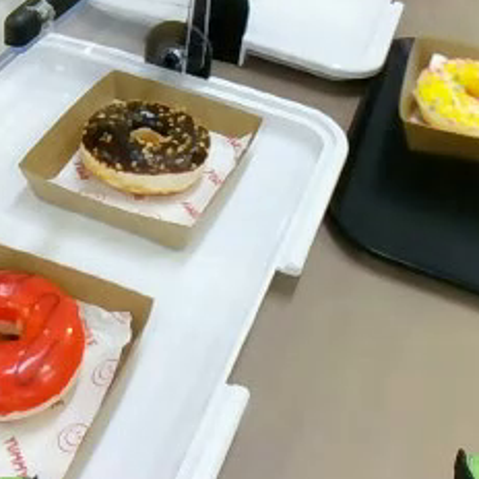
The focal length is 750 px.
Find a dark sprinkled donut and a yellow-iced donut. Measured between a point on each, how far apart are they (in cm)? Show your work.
Dark sprinkled donut: at (135, 137), depth: about 52.4 cm
Yellow-iced donut: at (465, 96), depth: about 55.6 cm
Offset in the image plane: about 26.0 cm
Depth offset = 55.6 - 52.4 = 3.2 cm
Total distance = sqrt(offset in the image plane^2 + depth offset^2) = sqrt(26.0^2 + 3.2^2) = 26.2 cm
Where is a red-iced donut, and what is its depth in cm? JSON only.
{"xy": [1, 339], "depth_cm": 39.3}
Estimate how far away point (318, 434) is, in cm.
41.3
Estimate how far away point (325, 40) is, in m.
0.706
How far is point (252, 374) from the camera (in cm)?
43.6
